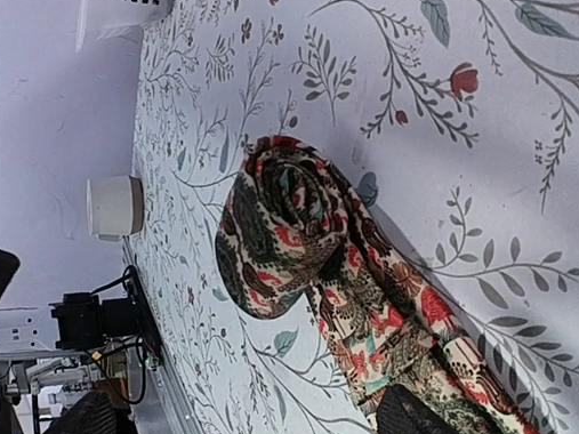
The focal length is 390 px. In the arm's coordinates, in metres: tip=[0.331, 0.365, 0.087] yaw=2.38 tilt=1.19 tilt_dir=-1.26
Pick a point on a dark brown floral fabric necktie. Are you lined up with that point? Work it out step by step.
Dark brown floral fabric necktie: pixel (298, 234)
Spot straight below the gripper: (404, 360)
Error right in the image: about -0.031 m
Error up in the image: about 0.044 m
Image right, in the arm's axes = (cos(yaw), sin(yaw)) = (cos(2.38), sin(2.38)) = (-0.724, 0.690)
Image up, in the arm's axes = (-sin(yaw), cos(yaw)) = (-0.690, -0.724)
Move = error right * image right + error up * image up = -0.031 * (-0.724, 0.690) + 0.044 * (-0.690, -0.724) = (-0.008, -0.053) m
New position = tip + move = (0.331, 0.365) + (-0.008, -0.053) = (0.323, 0.312) m
Length of the move = sqrt((-0.008)^2 + (-0.053)^2) = 0.054 m
Lined up (within 0.02 m)? 0.054 >= 0.02, so no
